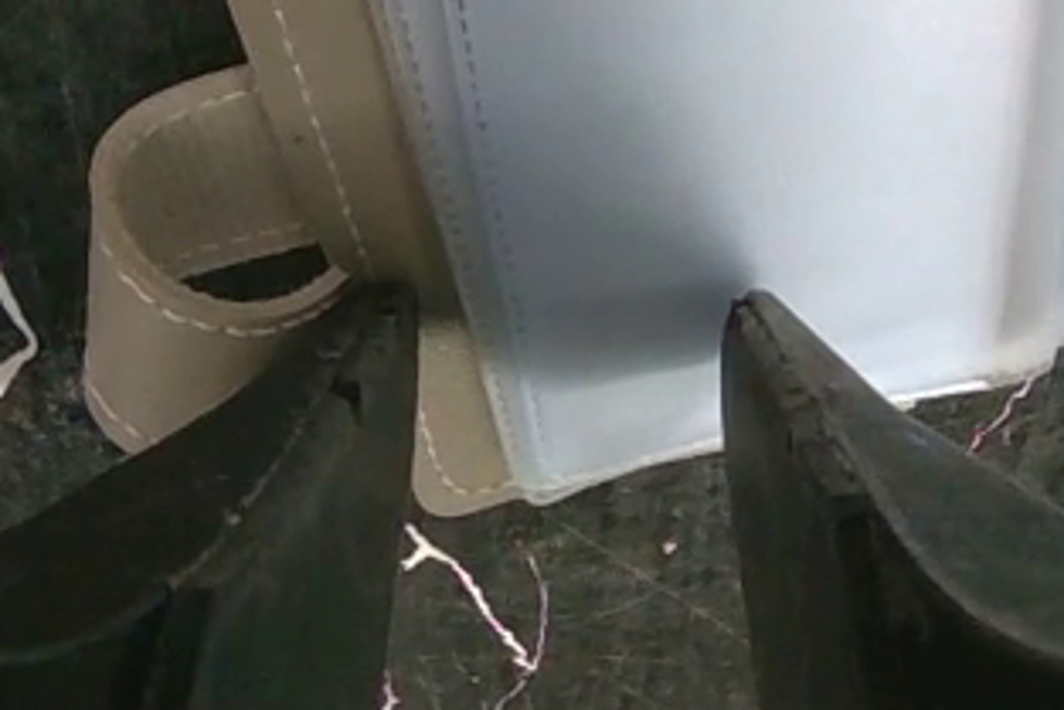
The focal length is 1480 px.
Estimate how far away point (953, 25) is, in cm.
13.4
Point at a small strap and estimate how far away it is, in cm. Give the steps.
Location: (195, 212)
Opposite edges: (88, 298), (293, 206)
Span in pixels = sqrt((293 - 88)^2 + (298 - 206)^2) = 225 px
True span ≈ 2.0 cm
Depth = focal length * true span / span in pixels = 1480 * 2.0 / 225 = 13.2 cm
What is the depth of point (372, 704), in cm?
12.2
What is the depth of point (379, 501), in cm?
12.5
